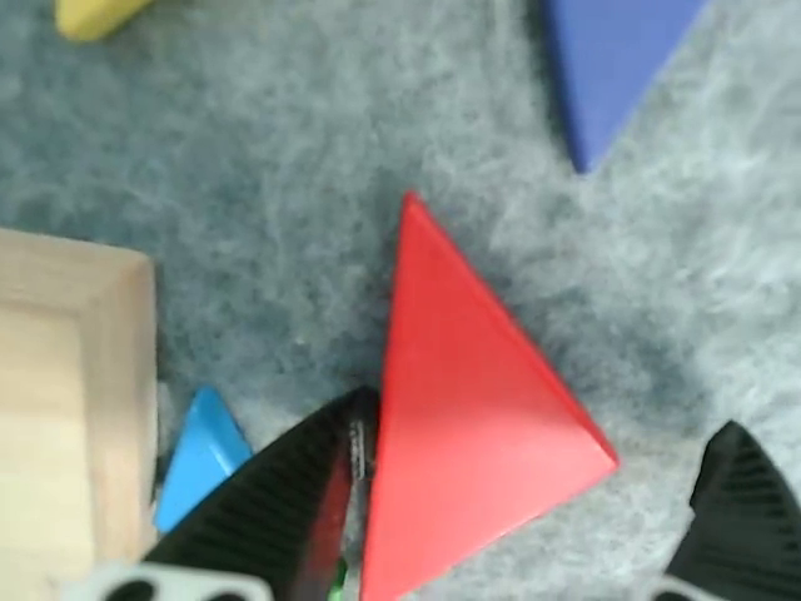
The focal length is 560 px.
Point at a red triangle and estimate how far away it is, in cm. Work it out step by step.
Location: (488, 443)
Edge pixels: (383, 396), (589, 419)
Apparent size = √((589 − 383)² + (419 − 396)²) = 207 px
Physical size ≈ 3.9 cm
Distance = focal length × physical size / apparent size = 560 × 3.9 / 207 = 10.6 cm
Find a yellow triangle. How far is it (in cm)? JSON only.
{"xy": [76, 24], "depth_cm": 8.3}
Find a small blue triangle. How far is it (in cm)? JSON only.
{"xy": [610, 46], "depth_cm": 8.3}
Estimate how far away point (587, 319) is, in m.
0.109
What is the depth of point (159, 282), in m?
0.108
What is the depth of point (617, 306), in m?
0.107
